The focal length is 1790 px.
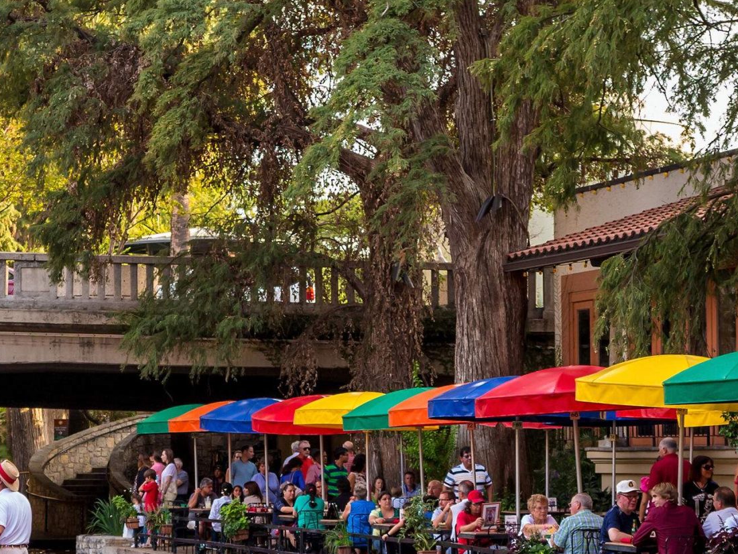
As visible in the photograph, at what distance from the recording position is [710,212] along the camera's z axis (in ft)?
67.4

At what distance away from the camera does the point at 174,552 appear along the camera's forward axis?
31.4 metres

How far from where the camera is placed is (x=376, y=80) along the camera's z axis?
2670cm

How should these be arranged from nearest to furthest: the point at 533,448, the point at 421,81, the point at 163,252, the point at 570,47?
the point at 570,47, the point at 421,81, the point at 533,448, the point at 163,252

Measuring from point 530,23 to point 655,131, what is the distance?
16045mm

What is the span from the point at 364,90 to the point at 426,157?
2.57 meters

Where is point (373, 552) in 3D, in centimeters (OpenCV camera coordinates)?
(6, 390, 2524)

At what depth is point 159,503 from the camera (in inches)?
1364

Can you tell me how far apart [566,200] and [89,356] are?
16.8m

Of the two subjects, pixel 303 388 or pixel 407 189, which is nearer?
pixel 407 189

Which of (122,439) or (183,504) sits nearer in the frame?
(183,504)

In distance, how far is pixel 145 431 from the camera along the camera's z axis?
32.8 meters

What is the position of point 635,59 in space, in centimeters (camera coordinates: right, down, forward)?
(293, -239, 1998)

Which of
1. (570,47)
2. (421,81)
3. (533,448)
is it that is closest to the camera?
(570,47)

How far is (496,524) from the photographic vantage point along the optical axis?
22.3m

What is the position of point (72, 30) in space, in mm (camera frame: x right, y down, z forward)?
(-5640, -4685, 34051)

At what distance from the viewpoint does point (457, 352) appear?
31.1 metres

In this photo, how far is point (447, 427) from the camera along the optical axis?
31675 mm

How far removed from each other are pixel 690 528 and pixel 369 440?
15.7 metres

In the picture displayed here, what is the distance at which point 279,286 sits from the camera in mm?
34821

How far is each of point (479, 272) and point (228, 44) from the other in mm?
5753

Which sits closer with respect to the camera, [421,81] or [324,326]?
[421,81]

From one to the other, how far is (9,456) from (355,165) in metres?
32.0
